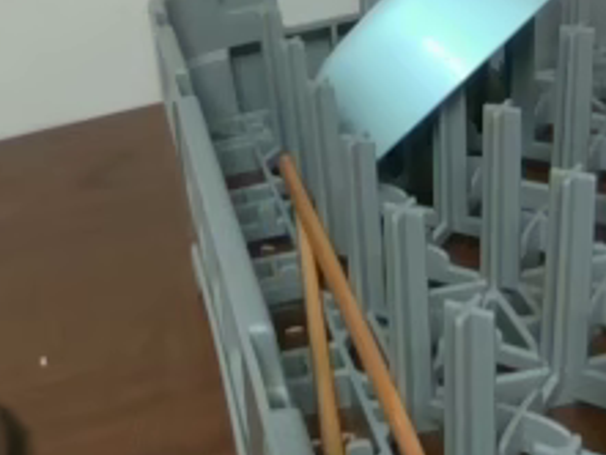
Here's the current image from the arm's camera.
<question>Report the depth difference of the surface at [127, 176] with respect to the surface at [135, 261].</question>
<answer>by 0.079 m</answer>
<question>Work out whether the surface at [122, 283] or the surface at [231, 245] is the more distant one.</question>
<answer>Farther: the surface at [122, 283]</answer>
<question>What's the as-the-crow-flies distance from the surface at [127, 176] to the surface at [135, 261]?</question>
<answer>0.094 m or so.</answer>
